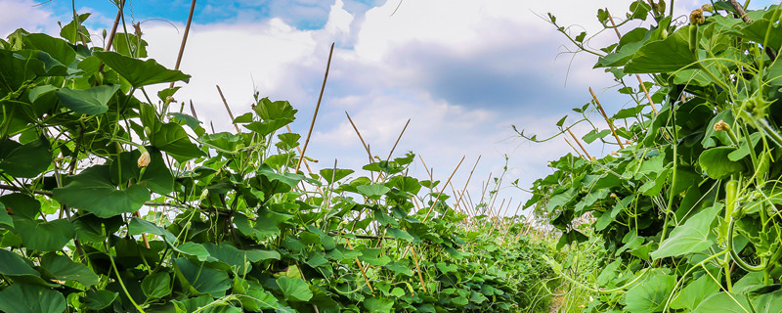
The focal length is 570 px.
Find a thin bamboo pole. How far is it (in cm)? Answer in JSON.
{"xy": [316, 108], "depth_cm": 234.5}
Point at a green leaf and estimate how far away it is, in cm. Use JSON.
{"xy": [101, 194], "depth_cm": 134.2}
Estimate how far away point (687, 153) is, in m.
1.603
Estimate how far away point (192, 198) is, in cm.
175.4
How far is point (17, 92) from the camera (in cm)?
124.1
